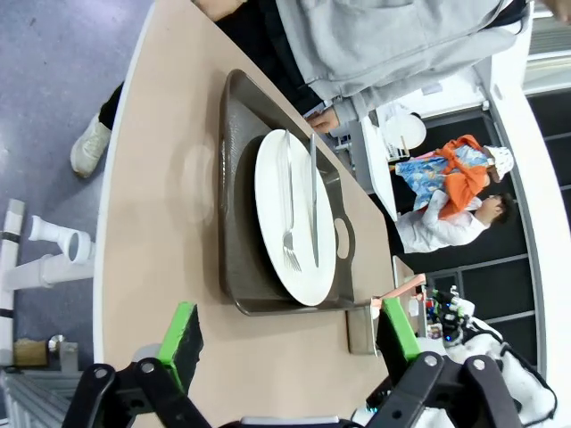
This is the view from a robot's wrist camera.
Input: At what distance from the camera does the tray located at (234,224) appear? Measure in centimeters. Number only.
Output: 34
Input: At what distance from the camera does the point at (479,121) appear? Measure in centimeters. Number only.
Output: 422
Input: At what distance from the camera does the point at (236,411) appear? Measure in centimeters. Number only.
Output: 29
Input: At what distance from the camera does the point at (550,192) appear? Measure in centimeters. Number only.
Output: 352
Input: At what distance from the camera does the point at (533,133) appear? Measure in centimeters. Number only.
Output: 370
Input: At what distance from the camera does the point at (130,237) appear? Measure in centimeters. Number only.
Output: 23
